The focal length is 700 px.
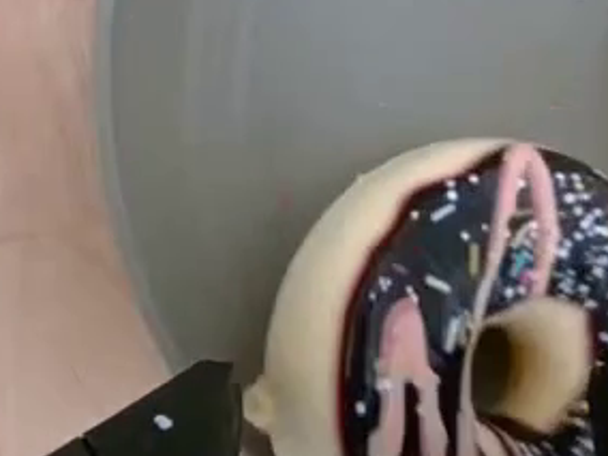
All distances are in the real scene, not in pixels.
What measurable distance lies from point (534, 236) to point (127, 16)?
7.3 centimetres

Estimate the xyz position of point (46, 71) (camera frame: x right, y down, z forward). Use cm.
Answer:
(-4.4, -2.7, 12.2)

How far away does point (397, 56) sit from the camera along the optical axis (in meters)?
0.129

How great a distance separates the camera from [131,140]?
115 millimetres

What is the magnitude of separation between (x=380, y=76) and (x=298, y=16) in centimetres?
1.8

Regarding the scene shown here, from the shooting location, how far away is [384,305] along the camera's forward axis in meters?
0.102

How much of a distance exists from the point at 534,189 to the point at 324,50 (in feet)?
0.148

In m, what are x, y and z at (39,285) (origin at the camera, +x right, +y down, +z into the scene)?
(-0.048, 0.011, 0.128)

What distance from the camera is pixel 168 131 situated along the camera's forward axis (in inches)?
4.62

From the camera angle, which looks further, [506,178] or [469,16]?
[469,16]

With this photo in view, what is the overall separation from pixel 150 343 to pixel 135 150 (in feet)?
0.128

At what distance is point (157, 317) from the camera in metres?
0.123

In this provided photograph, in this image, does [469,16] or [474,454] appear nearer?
[474,454]

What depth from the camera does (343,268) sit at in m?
0.107

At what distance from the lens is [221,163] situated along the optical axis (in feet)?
0.399

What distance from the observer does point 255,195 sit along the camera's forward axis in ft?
0.410

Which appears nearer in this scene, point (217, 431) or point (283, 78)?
point (217, 431)
